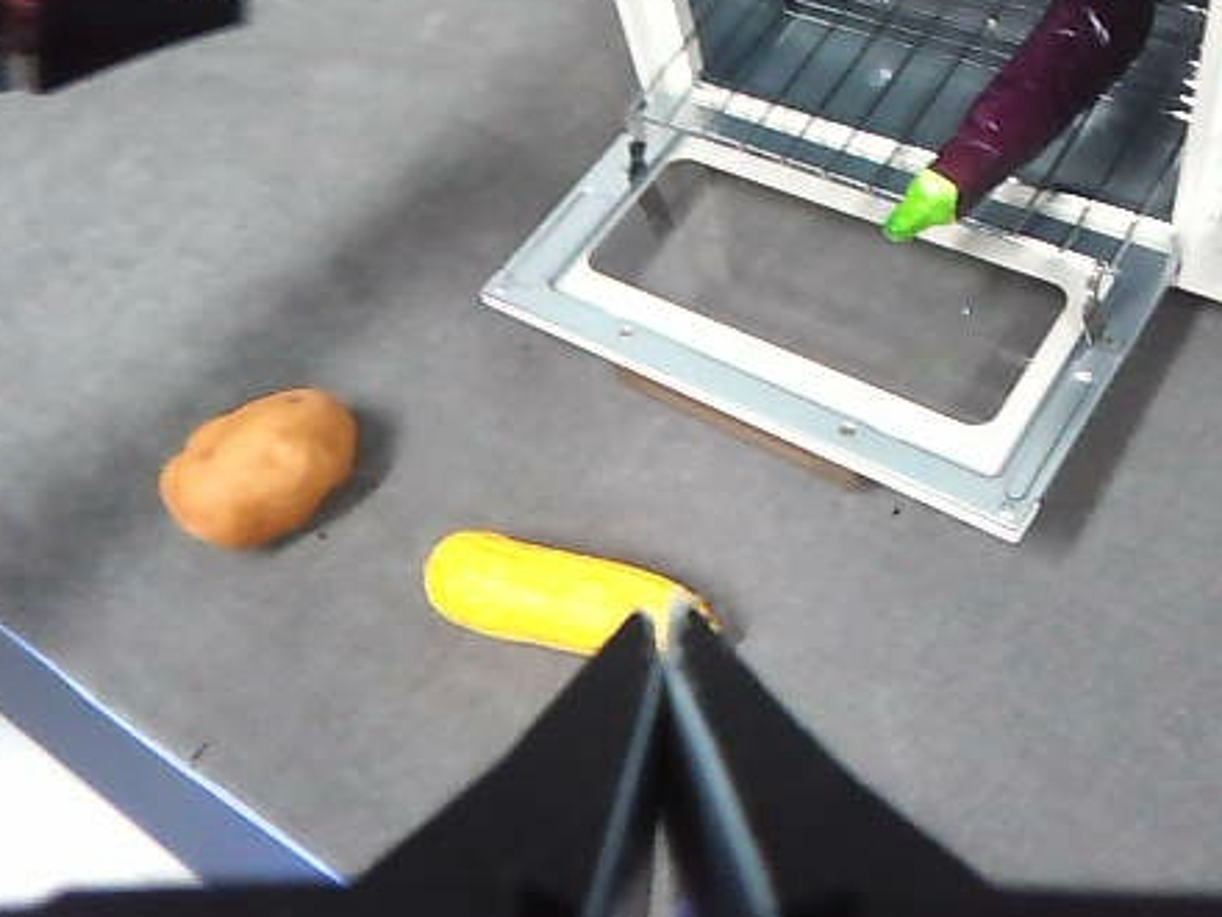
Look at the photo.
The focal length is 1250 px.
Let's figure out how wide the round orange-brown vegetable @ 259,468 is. 65mm
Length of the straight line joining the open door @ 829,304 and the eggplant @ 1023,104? 148mm
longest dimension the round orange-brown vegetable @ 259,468 95mm
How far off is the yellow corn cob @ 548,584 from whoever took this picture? 533mm
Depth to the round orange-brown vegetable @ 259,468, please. 584mm
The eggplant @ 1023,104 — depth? 533mm
